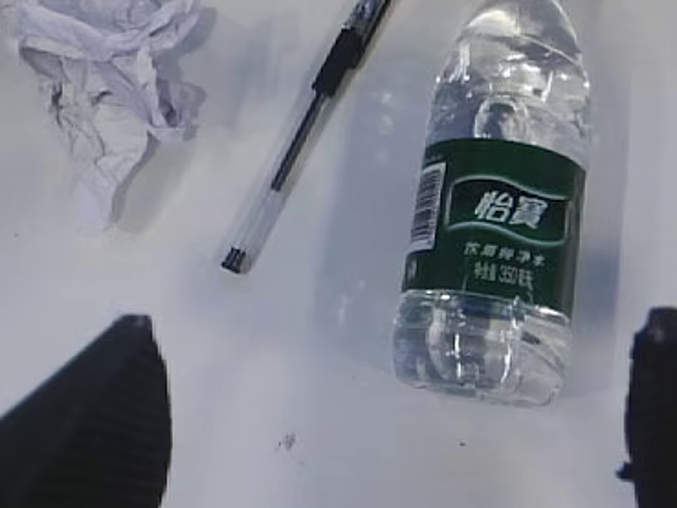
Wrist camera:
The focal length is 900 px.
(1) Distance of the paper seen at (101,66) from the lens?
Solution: 351 millimetres.
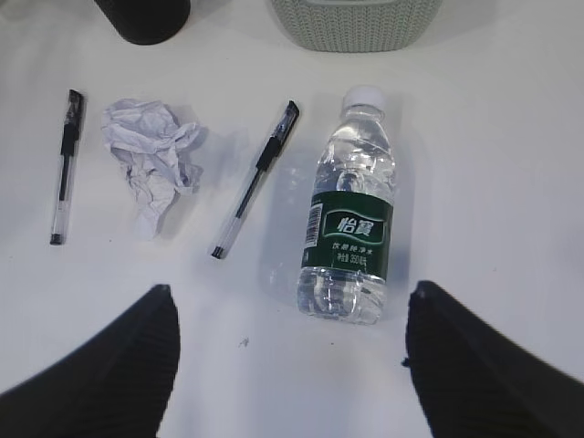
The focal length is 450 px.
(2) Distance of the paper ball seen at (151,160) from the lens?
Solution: 353 millimetres.
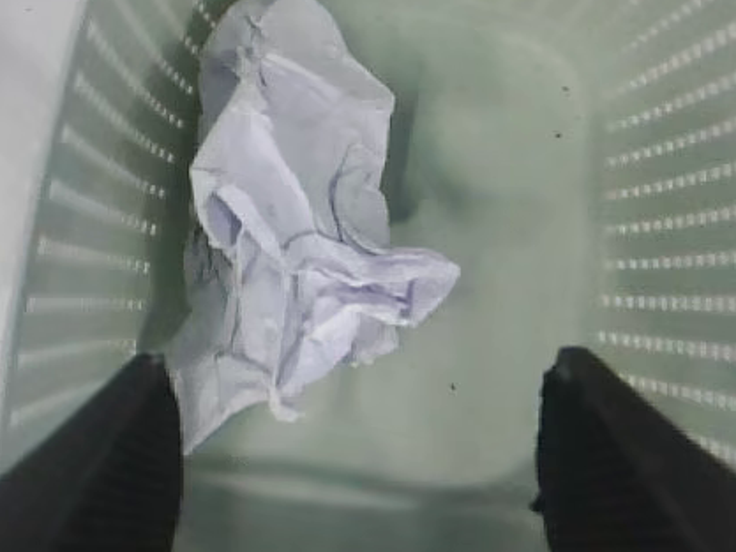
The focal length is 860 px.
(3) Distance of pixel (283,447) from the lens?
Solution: 253 millimetres.
